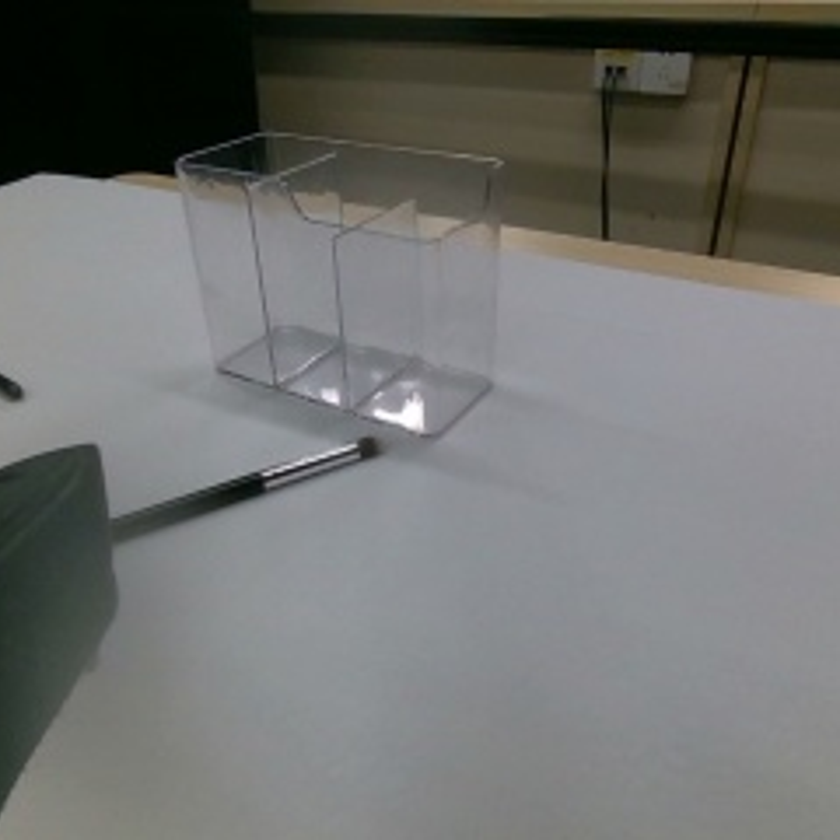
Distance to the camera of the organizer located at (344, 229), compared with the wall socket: closer.
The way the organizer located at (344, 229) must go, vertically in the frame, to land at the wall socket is up.
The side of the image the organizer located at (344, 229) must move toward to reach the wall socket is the right.
